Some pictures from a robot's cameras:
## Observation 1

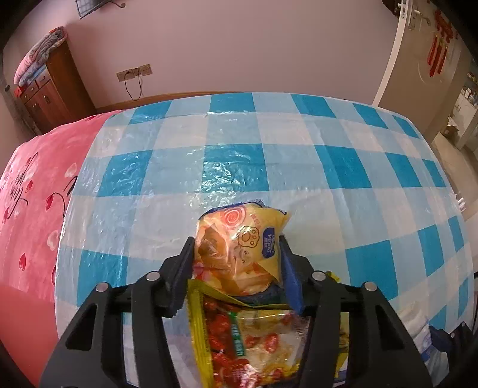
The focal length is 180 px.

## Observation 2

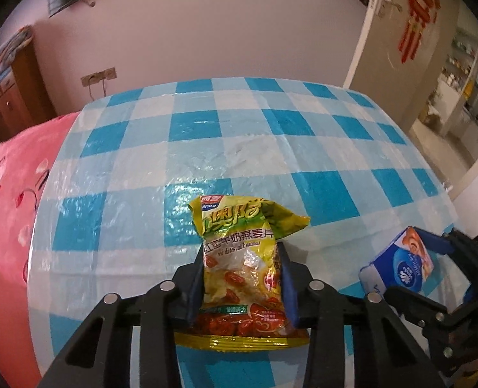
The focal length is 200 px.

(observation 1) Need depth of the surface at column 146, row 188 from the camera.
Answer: approximately 15.2 centimeters
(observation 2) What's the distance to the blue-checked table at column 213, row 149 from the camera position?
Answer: approximately 18.7 centimeters
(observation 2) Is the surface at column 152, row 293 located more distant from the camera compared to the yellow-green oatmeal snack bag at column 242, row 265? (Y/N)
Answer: N
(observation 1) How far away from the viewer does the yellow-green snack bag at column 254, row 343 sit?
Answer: approximately 8.1 centimeters
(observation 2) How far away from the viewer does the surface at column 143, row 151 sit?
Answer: approximately 17.9 centimeters
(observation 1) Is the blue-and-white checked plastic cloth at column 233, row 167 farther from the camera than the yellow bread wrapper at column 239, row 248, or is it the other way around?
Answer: the blue-and-white checked plastic cloth
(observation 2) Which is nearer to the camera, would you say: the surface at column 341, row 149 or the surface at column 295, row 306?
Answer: the surface at column 295, row 306
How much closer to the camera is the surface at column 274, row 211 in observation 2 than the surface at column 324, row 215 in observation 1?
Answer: 2.6 centimeters
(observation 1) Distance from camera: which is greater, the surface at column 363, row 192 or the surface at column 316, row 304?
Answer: the surface at column 363, row 192
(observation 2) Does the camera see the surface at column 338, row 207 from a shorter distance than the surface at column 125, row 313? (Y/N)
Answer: N
